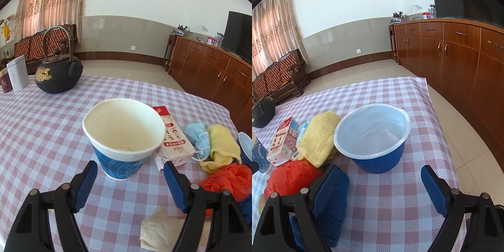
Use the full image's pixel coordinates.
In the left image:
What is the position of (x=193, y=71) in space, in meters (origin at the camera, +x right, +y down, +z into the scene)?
(0.861, -0.721, 1.224)

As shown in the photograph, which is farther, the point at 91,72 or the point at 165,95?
the point at 91,72

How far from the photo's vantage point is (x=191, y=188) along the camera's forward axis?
68mm

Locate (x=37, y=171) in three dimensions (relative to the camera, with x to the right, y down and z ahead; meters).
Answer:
(-0.135, 0.067, 0.132)

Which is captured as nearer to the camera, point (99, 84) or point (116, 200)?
point (116, 200)

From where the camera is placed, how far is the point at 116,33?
1.78 metres

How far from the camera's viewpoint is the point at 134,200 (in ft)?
0.41

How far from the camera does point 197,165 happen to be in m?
0.17

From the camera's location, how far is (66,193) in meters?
0.06

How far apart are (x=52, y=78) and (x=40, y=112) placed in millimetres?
88

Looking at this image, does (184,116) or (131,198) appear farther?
(184,116)

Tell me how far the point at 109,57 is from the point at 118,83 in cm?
222.7

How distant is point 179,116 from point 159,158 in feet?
0.48

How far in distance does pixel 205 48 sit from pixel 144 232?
62.72 inches

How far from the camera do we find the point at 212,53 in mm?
831

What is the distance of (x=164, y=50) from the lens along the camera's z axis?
2034 mm

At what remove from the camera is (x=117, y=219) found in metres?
0.11
